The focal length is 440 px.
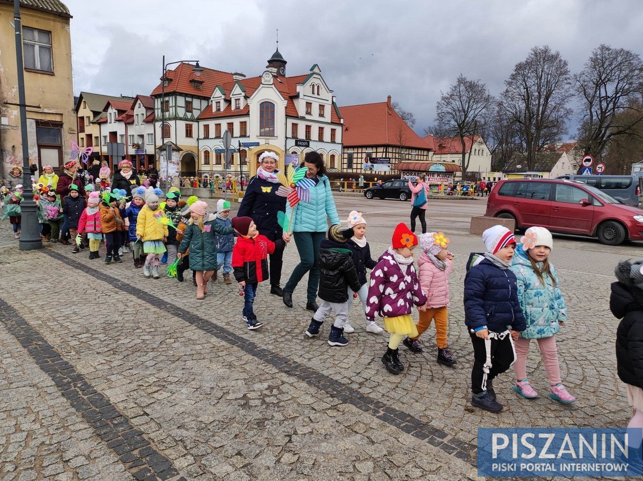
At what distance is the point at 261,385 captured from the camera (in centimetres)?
388

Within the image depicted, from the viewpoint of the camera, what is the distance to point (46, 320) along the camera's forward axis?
5524 millimetres

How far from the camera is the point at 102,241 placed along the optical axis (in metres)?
11.6

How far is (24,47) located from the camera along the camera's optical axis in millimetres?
16752

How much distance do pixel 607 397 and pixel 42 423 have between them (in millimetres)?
4519

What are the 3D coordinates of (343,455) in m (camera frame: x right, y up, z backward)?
(0.15, -1.43, -2.95)

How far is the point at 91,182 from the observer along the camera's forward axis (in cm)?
1294

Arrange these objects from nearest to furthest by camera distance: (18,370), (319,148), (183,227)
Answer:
(18,370) → (183,227) → (319,148)

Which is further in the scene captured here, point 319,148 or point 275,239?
point 319,148

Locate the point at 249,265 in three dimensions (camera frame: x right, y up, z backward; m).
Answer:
(-0.83, -0.29, -5.11)

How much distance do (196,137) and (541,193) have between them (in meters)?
44.2

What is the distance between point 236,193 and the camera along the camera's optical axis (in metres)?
26.0

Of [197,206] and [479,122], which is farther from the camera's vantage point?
[479,122]

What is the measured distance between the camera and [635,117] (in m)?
40.7

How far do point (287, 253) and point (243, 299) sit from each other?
379cm

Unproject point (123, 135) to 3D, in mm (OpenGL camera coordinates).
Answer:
(-25251, 13418, -56547)

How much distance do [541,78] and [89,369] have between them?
48072 millimetres

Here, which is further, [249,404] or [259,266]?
[259,266]

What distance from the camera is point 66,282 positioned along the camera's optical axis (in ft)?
24.3

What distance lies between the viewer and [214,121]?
4901 centimetres

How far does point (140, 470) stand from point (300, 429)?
1.08 meters

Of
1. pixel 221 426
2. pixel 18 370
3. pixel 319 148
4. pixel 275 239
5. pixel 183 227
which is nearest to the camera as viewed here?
pixel 221 426

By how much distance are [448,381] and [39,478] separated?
125 inches
